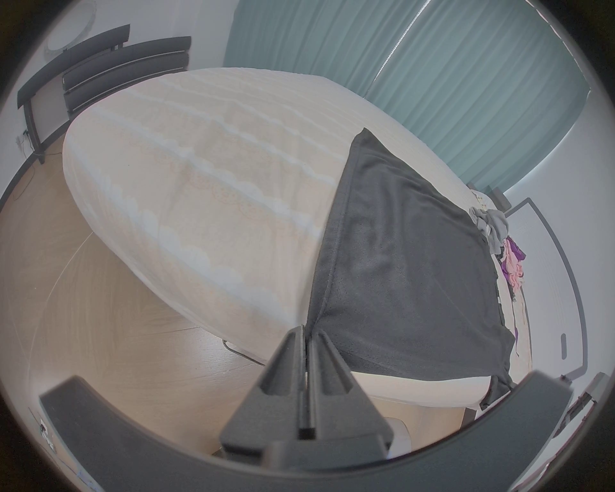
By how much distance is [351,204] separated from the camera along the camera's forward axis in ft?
0.591

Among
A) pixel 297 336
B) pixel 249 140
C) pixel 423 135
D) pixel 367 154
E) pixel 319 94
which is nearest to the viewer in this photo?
pixel 297 336

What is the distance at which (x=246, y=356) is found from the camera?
0.402m

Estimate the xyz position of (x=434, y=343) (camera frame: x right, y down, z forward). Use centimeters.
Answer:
(14.1, 10.9, 14.1)

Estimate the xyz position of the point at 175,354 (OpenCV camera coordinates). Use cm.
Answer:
(-36.3, 29.7, 33.0)

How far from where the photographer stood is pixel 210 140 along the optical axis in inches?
6.02

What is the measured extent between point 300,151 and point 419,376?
0.984 feet

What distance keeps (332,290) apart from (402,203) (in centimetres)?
19.4

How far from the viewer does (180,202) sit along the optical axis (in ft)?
0.370

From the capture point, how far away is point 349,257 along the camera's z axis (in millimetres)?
144

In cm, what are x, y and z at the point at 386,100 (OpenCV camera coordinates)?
(68.6, -127.7, 107.9)

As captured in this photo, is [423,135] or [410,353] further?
[423,135]

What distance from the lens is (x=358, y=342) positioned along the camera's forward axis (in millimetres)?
117

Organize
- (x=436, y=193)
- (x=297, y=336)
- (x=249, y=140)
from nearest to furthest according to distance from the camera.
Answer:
1. (x=297, y=336)
2. (x=249, y=140)
3. (x=436, y=193)

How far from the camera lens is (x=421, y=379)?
122 millimetres

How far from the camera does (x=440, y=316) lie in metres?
0.160

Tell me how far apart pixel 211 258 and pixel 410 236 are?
22.5 cm

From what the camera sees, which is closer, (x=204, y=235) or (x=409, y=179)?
(x=204, y=235)

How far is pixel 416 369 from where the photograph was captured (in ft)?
0.401

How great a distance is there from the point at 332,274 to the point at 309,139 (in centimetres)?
21.7

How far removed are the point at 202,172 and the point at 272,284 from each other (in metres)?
0.122

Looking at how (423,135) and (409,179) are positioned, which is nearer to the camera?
(409,179)

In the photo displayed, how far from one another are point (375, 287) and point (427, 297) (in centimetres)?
8.7
